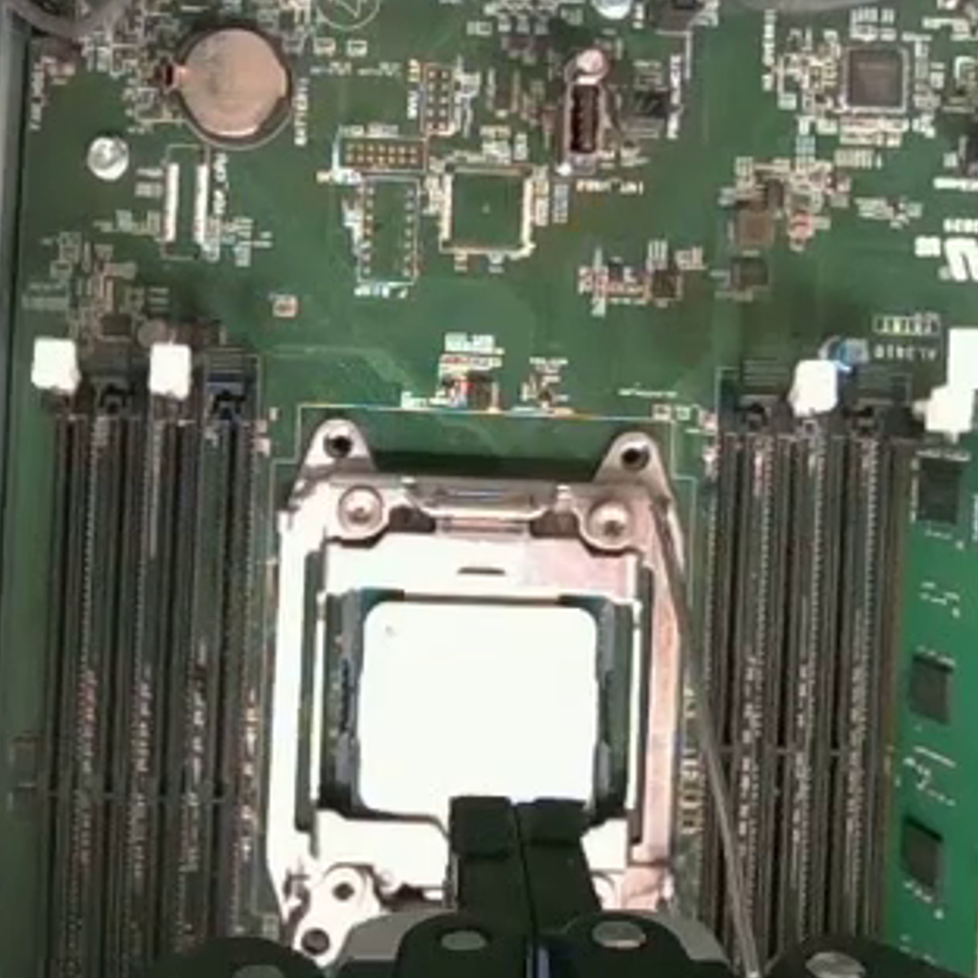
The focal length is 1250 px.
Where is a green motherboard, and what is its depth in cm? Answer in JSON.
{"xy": [898, 264], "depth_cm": 23.8}
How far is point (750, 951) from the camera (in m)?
0.229
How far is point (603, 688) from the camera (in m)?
0.232
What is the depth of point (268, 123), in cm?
23.3
